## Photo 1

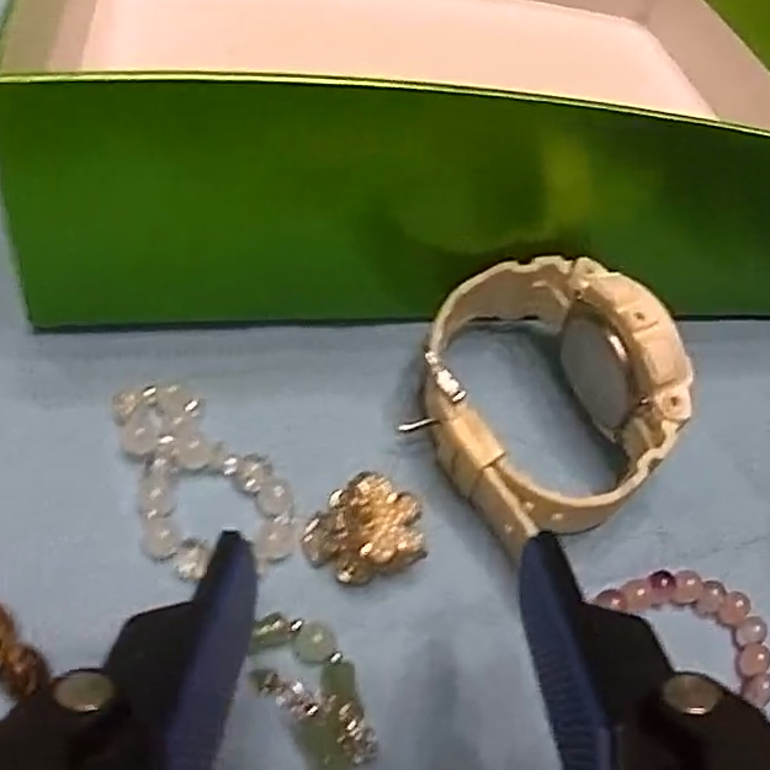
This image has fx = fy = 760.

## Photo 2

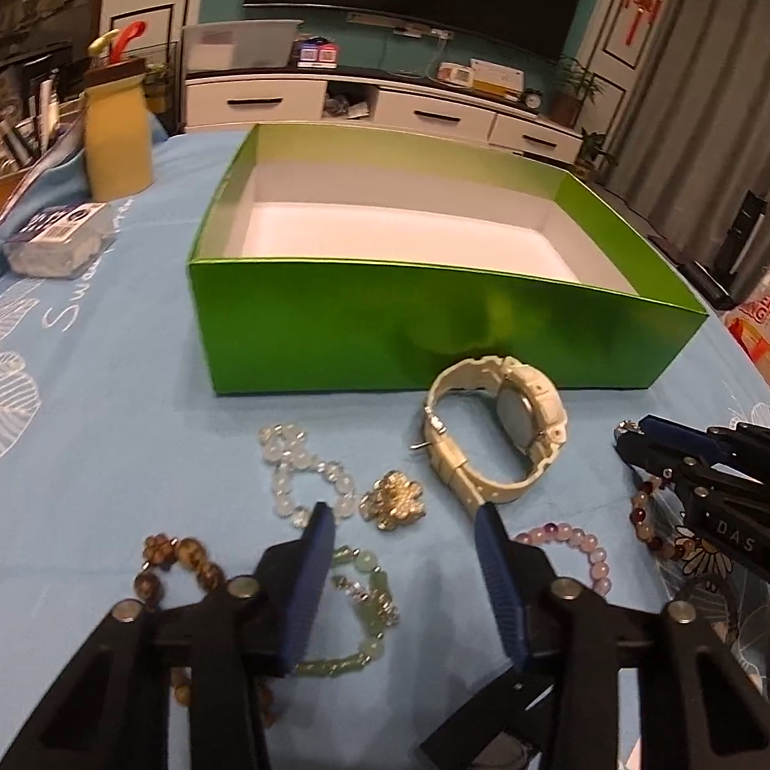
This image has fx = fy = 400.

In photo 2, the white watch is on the right.
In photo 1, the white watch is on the right.
